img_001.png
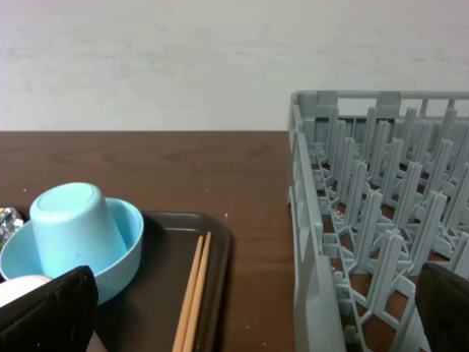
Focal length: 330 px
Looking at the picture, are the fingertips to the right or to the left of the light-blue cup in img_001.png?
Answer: right
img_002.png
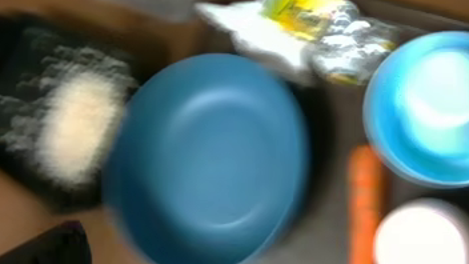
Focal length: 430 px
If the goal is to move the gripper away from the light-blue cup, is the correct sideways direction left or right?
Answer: left
